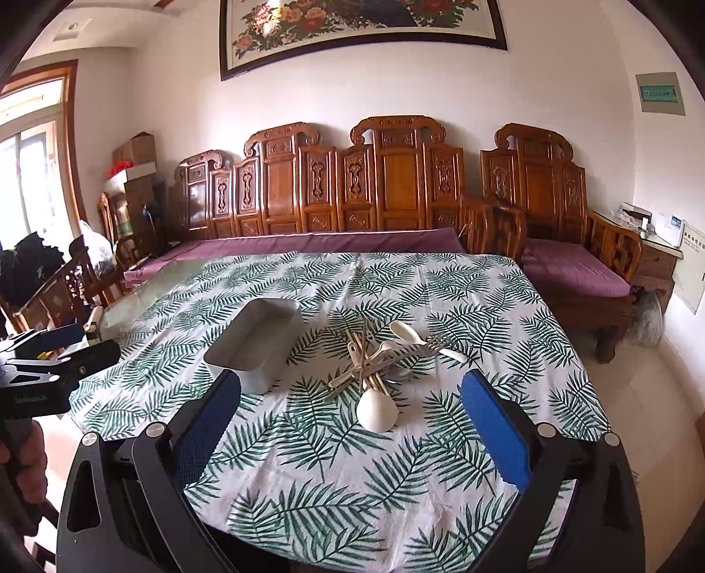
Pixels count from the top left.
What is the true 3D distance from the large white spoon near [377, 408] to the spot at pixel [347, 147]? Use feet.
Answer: Close to 4.8 ft.
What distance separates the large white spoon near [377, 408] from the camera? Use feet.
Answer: Maybe 1.1 ft.
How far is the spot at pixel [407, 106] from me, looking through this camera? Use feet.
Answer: I'd say 3.9 ft.
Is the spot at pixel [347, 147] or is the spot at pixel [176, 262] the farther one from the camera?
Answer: The more distant is the spot at pixel [347, 147].
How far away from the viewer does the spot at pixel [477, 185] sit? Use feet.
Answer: Close to 4.3 ft.
